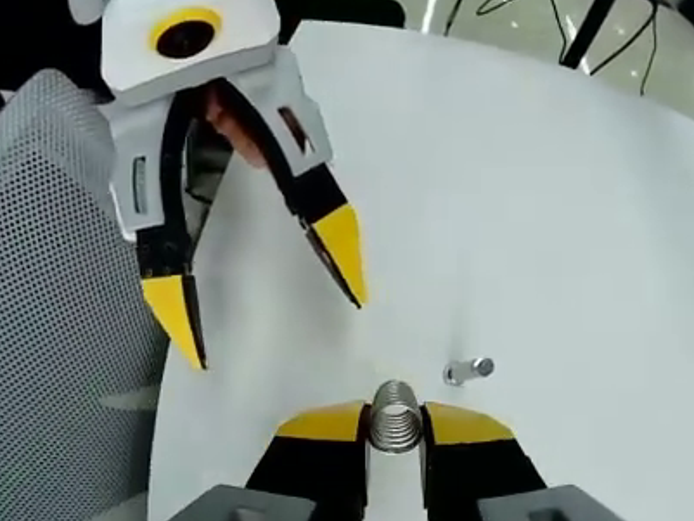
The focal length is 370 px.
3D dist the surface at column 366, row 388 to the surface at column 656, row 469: 268 mm
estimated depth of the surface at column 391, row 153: 310 mm
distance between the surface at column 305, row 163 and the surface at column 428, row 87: 257 mm
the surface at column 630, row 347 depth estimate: 238 mm
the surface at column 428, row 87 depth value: 350 mm
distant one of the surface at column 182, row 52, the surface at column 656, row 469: the surface at column 656, row 469
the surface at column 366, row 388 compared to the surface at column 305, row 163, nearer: the surface at column 305, row 163
